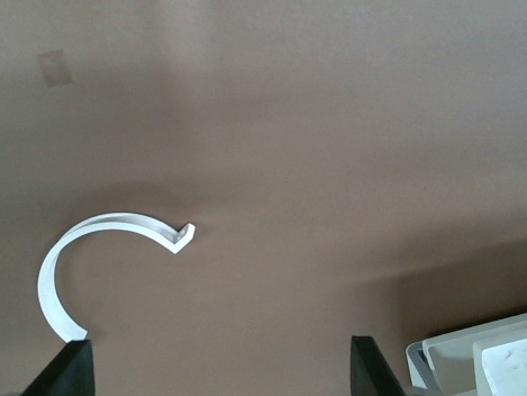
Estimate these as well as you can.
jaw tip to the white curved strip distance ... 27.7 centimetres
